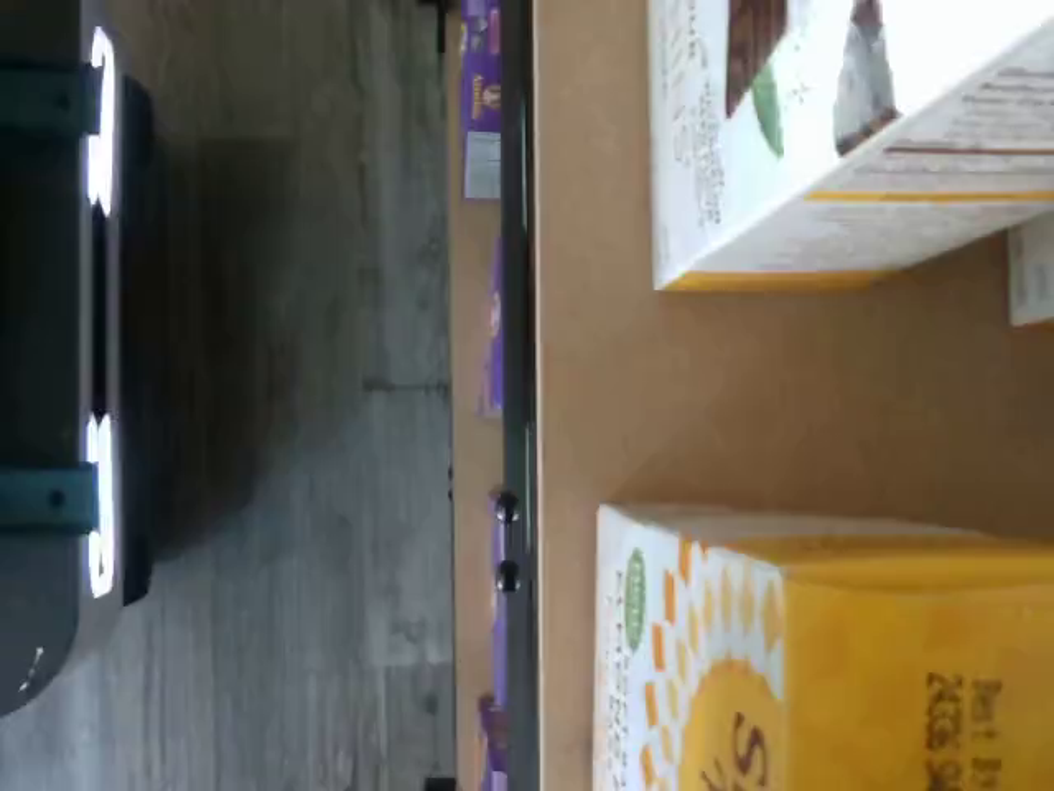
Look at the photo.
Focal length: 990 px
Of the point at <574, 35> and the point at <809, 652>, the point at <574, 35> is lower.
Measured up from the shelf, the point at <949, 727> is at 13.8 cm.
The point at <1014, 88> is 14.2 cm above the shelf.
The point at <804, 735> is 13.6 cm above the shelf.
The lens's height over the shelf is 24.6 cm.
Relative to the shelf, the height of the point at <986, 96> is 13.9 cm.
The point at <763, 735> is 12.9 cm above the shelf.
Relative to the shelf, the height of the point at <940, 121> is 13.1 cm.
